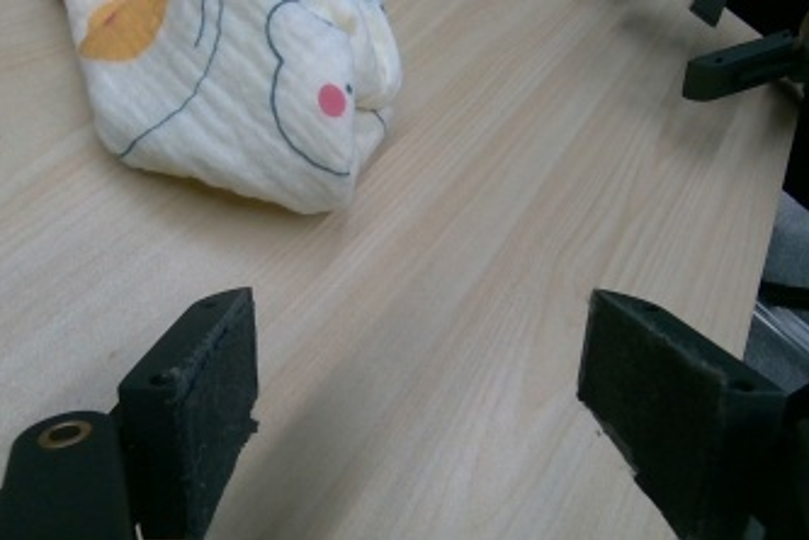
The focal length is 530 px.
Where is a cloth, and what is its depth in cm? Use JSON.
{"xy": [246, 93], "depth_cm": 14.0}
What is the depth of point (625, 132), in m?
0.257
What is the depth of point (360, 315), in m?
0.163
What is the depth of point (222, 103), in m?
0.141
